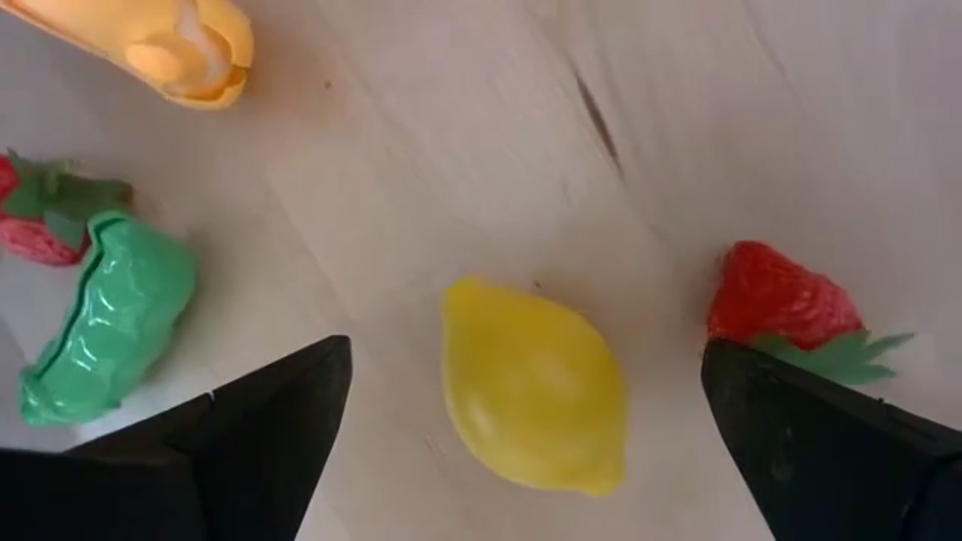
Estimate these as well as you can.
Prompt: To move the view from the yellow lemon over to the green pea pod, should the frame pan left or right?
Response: Left

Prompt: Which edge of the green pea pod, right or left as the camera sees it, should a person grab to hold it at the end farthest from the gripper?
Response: Left

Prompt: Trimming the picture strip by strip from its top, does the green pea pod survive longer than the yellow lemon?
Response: No

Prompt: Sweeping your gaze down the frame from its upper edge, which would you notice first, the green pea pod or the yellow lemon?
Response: The green pea pod

